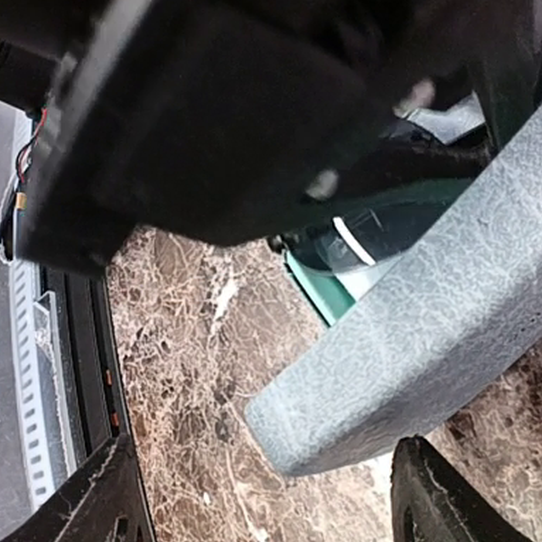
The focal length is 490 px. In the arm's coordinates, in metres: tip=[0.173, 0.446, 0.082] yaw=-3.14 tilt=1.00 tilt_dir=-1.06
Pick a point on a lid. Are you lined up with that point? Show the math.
Lid: pixel (531, 188)
Spot straight below the gripper: (395, 436)
Error right in the image: about 0.060 m
Error up in the image: about 0.041 m
Image right, in the arm's axes = (cos(yaw), sin(yaw)) = (cos(-3.14), sin(-3.14)) = (-1.000, -0.002)
Image up, in the arm's axes = (-sin(yaw), cos(yaw)) = (0.002, -1.000)
Move = error right * image right + error up * image up = 0.060 * (-1.000, -0.002) + 0.041 * (0.002, -1.000) = (-0.060, -0.041) m
Goal = tip + move = (0.173, 0.446) + (-0.060, -0.041) = (0.113, 0.405) m
Length of the move = sqrt((-0.060)^2 + (-0.041)^2) = 0.073 m
Lined up (within 0.02 m)? 0.073 >= 0.02, so no
